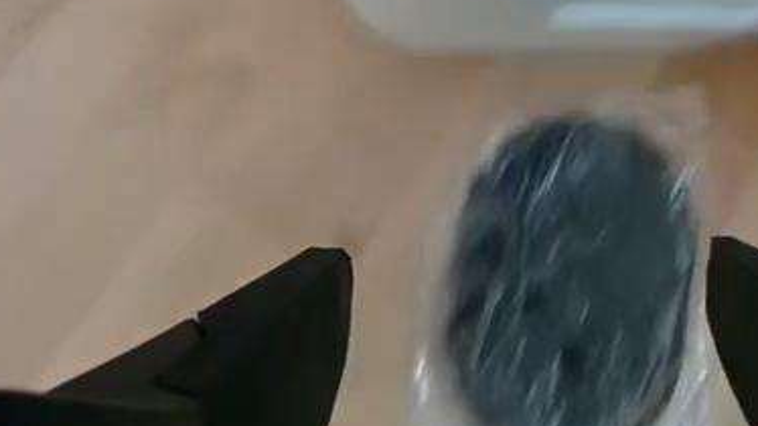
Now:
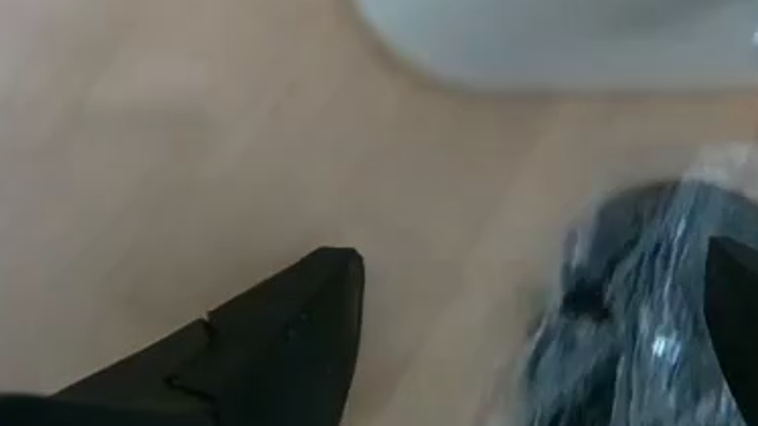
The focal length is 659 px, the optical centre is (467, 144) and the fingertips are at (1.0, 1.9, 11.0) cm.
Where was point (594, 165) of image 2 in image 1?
[514, 104]
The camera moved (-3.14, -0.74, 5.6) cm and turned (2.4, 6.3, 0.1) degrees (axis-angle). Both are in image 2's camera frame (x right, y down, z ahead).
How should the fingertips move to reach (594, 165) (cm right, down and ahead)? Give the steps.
Match in image 1: (514, 104)
Lens distortion: small
Corrected for the turn = (514, 104) rotated by (-2.4, -6.3, -0.1) degrees = (441, 132)
Disparity in x = 441 - 594 = -153 px
Pixels from centre = 441 - 467 = -26 px
Depth = (focal length * move right - pixels from centre * move ahead) / disparity = (659 * (-3.14) - (-26) * 5.6) / (-153) = (-2069.26 - (-145.6)) / (-153) = -1923.66 / (-153) = 12.6 cm
Right of the camera = (x - centre x) * depth / focal length = (594 - 467) * 12.6 / 659 = 2.4 cm
Down from the camera = (y - centre y) * depth / focal length = (165 - 144) * 12.6 / 659 = 0.4 cm
Offset = (right, down, depth) - fingertips = (2.4, 0.4, 12.6) - (1.0, 1.9, 11.0) = (1.4, -1.5, 1.6) cm
Is that point where the fingertips would close? no
